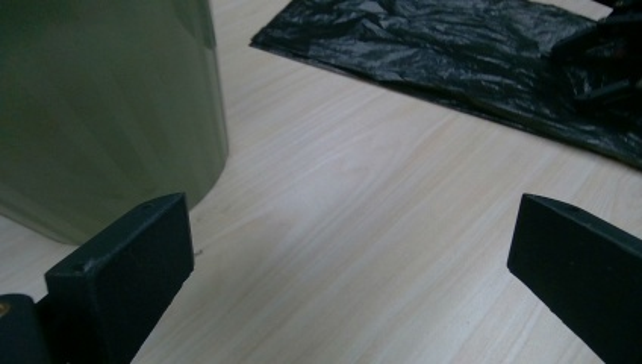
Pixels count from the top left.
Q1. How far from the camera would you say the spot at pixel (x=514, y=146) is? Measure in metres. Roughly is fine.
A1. 0.29 m.

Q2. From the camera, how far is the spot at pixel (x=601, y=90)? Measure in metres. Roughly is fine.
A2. 0.31 m.

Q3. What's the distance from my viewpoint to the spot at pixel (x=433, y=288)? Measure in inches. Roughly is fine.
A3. 9 in.

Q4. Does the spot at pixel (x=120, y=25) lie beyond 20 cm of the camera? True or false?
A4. False.

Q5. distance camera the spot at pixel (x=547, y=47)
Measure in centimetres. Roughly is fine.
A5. 37 cm.

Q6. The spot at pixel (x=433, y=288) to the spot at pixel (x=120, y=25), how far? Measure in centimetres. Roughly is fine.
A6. 22 cm.

